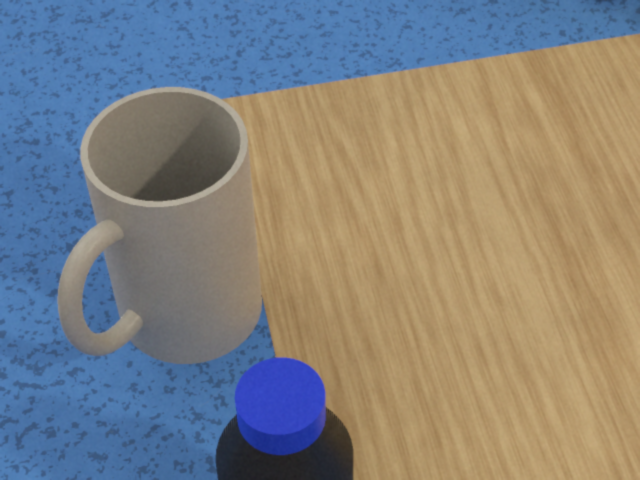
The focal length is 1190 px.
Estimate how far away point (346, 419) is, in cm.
53.5
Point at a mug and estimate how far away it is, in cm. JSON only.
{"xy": [173, 245], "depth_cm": 48.9}
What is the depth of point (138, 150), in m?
0.53
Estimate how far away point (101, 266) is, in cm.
59.4
